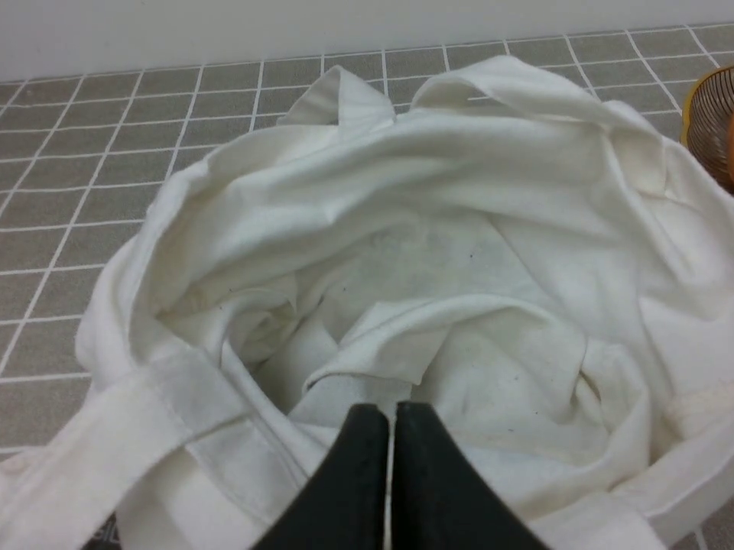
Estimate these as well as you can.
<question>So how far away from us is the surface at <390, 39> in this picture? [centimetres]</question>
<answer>55.8 cm</answer>
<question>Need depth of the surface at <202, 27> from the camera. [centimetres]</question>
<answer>54.9 cm</answer>
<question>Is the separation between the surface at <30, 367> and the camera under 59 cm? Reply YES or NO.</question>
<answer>YES</answer>
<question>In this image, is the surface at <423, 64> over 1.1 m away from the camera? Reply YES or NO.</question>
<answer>NO</answer>
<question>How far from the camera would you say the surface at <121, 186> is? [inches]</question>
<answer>17.8 in</answer>
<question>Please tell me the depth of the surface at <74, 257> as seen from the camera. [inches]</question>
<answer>15.7 in</answer>
